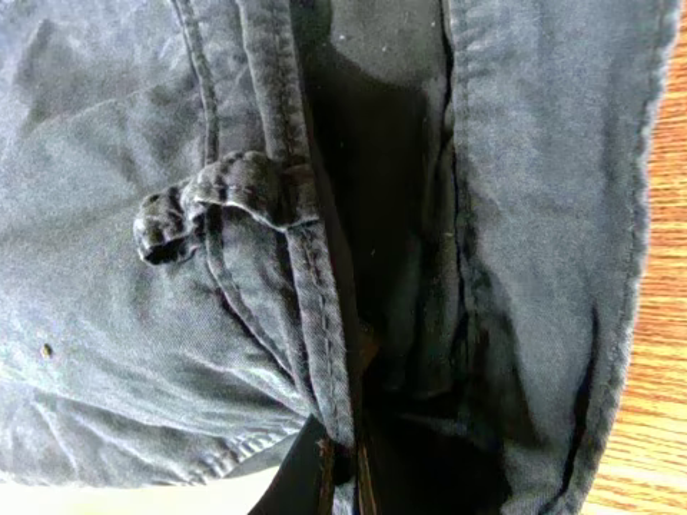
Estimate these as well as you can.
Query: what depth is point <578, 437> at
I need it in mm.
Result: The depth is 97 mm.
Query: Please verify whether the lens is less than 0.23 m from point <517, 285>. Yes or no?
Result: Yes.
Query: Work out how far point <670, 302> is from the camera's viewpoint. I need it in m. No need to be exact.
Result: About 0.09 m.
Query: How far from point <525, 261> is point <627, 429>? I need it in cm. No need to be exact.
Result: I get 4 cm.
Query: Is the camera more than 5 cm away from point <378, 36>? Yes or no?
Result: Yes.
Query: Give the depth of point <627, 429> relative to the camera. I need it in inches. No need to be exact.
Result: It's about 4 in away.
